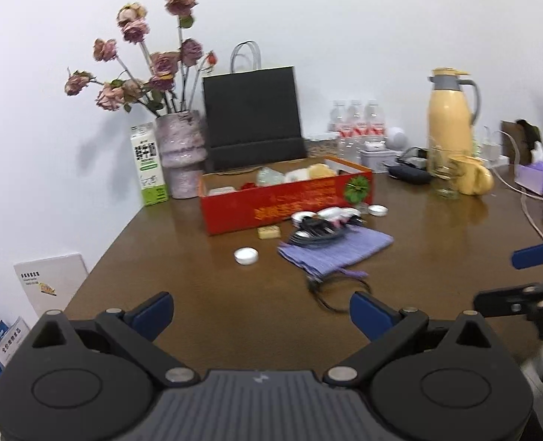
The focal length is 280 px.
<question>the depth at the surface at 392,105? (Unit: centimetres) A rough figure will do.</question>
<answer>85 cm</answer>
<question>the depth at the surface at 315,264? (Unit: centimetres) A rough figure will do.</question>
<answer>34 cm</answer>
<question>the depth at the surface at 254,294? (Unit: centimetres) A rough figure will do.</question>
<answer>31 cm</answer>
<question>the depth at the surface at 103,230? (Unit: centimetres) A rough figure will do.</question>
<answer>85 cm</answer>
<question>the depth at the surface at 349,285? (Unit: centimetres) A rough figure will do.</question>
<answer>30 cm</answer>
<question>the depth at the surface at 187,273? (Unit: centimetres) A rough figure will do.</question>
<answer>37 cm</answer>
